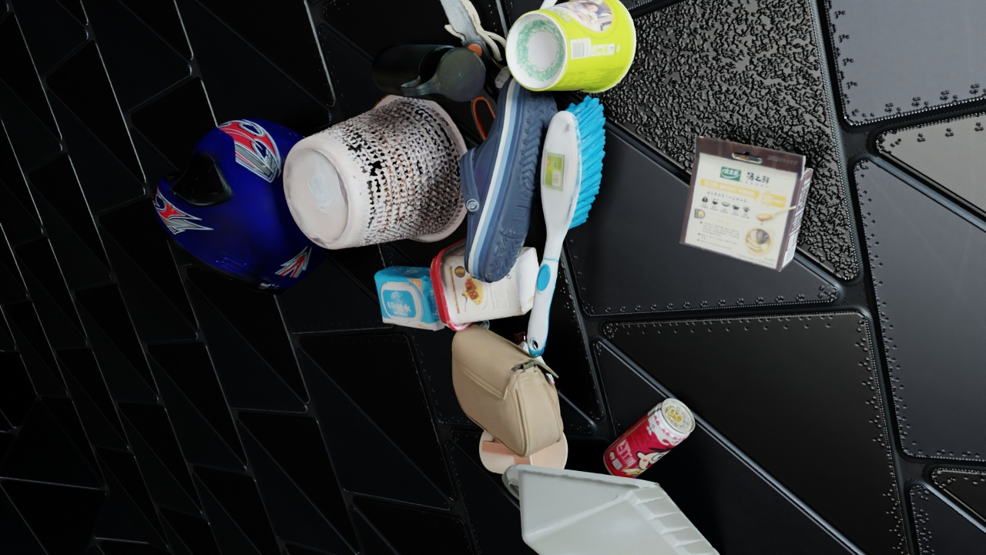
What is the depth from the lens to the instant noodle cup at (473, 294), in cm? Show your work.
Edges: (429, 271), (538, 271)
True span parallel to the image plane ~ 15.1 cm
Span in the image = 538 - 429 = 109 px
Focal length ~ 710 px
Distance from the camera = focal length * true span / span in the image = 710 * 15.1 / 109 = 98.4 cm
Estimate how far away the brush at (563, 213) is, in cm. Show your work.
Edges: (573, 104), (542, 355)
True span parallel to the image plane ~ 31.1 cm
Span in the image = sqrt((573 - 542)**2 + (355 - 104)**2) = 253 px
Distance from the camera = focal length * true span / span in the image = 710 * 31.1 / 253 = 87.3 cm
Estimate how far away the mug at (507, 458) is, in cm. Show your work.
Edges: (478, 452), (567, 454)
True span parallel to the image plane ~ 13.2 cm
Span in the image = sqrt((567 - 478)**2 + (454 - 452)**2) = 89 px
Distance from the camera = focal length * true span / span in the image = 710 * 13.2 / 89 = 105.3 cm
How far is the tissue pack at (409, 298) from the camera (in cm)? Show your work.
Edges: (375, 273), (443, 328)
True span parallel to the image plane ~ 13.6 cm
Span in the image = sqrt((443 - 375)**2 + (328 - 273)**2) = 87 px
Distance from the camera = focal length * true span / span in the image = 710 * 13.6 / 87 = 111.0 cm
